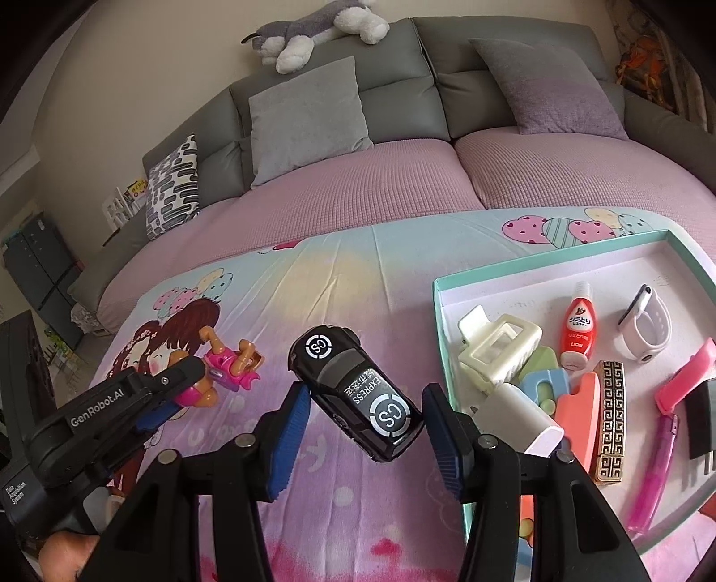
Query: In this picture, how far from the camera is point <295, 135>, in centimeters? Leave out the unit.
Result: 67.3
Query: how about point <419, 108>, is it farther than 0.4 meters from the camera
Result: Yes.
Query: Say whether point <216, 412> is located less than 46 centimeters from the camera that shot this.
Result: Yes.
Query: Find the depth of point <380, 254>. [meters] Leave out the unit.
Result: 0.302
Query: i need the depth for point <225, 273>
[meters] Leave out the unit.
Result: 0.402
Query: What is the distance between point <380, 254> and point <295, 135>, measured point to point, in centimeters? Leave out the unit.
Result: 63.8
